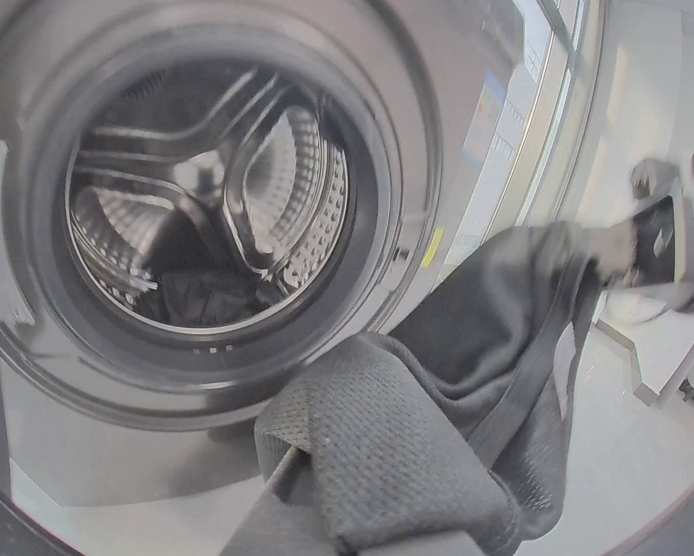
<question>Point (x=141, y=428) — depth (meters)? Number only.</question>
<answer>0.232</answer>
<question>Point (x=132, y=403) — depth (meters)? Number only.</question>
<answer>0.221</answer>
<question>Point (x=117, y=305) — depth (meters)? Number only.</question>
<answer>0.233</answer>
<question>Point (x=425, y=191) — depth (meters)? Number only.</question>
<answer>0.299</answer>
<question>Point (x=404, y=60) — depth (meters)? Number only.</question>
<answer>0.194</answer>
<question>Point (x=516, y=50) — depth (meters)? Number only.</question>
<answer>0.239</answer>
